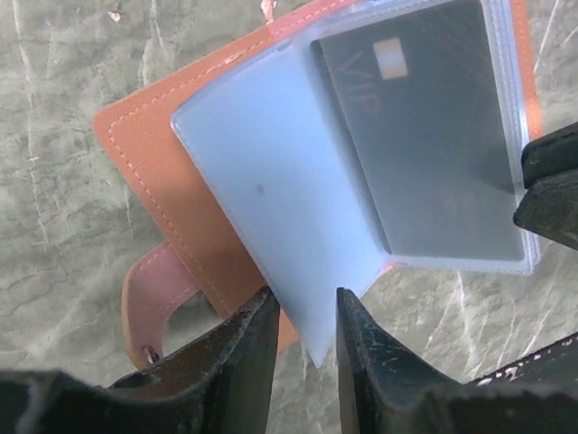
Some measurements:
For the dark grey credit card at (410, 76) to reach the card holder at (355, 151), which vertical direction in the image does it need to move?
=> down
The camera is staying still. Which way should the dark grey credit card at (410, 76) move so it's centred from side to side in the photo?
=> left
